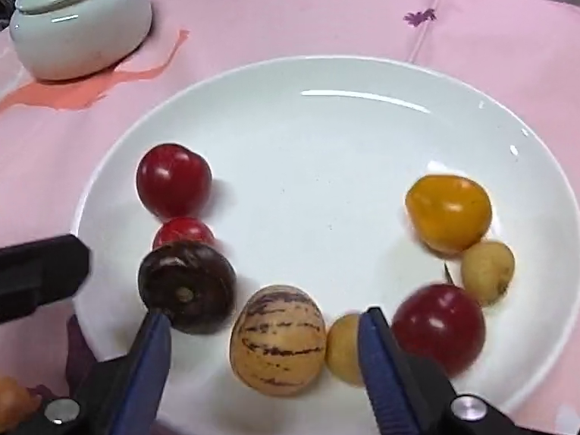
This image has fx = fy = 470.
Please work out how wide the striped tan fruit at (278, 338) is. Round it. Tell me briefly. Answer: It measures about 0.04 m.
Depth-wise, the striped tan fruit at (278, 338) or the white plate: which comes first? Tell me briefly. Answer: Should be the striped tan fruit.
